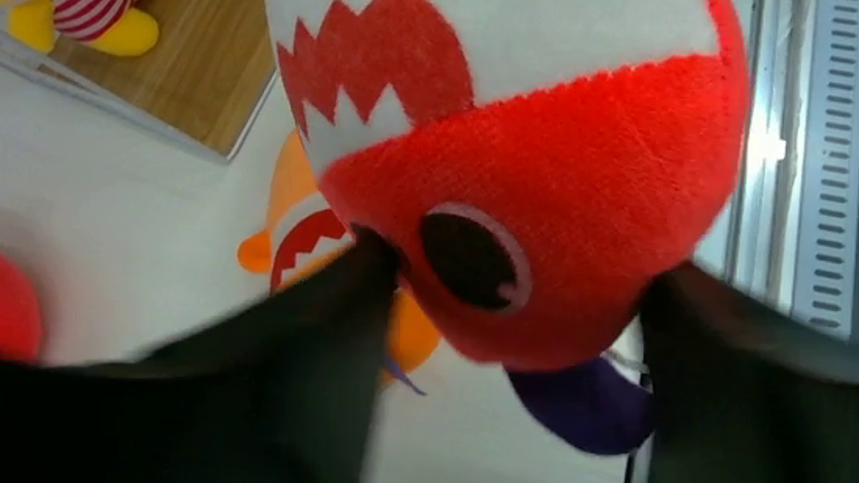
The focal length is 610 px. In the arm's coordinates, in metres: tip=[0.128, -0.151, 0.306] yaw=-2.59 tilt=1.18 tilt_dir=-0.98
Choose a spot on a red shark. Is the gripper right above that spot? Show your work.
Red shark: pixel (400, 46)
Spot straight below the gripper: (511, 238)
Offset right in the image ≈ -0.014 m
Offset up in the image ≈ 0.024 m
Image right, in the arm's axes = (cos(yaw), sin(yaw)) = (cos(-2.59), sin(-2.59)) = (-0.852, -0.524)
Image up, in the arm's axes = (-sin(yaw), cos(yaw)) = (0.524, -0.852)
Move = offset right × image right + offset up × image up = -0.014 × (-0.852, -0.524) + 0.024 × (0.524, -0.852) = (0.025, -0.013) m
New position = tip + move = (0.128, -0.151) + (0.025, -0.013) = (0.153, -0.164) m
Distance to move = √(0.025² + (-0.013)²) = 0.028 m
Lined up (within 0.02 m)? 0.028 ≥ 0.02, so no
